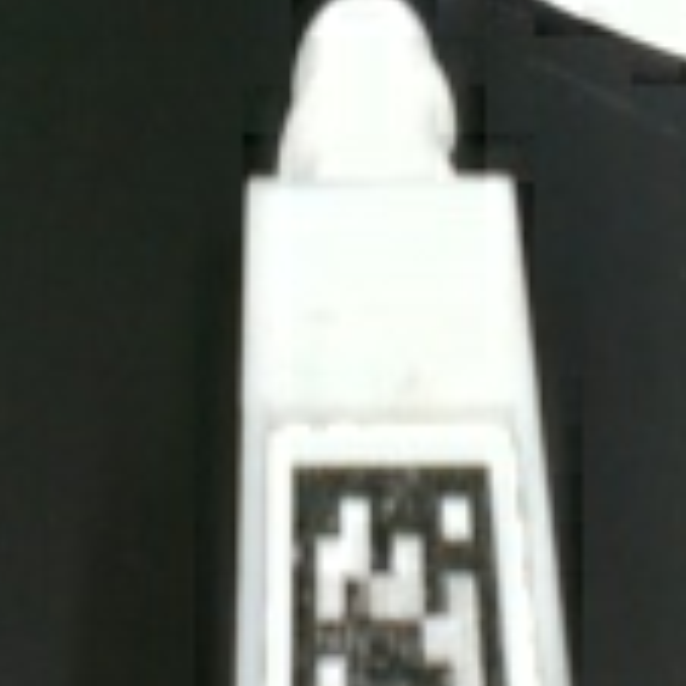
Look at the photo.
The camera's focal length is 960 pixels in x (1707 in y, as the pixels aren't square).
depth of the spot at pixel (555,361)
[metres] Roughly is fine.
0.14m from the camera.
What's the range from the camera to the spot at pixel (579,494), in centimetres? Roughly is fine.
13cm or so.
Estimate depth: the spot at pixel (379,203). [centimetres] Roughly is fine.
That's 10cm.
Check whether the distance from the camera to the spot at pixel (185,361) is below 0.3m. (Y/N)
Y.
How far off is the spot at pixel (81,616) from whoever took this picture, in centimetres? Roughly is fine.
About 12cm.
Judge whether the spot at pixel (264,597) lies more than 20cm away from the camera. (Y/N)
N.
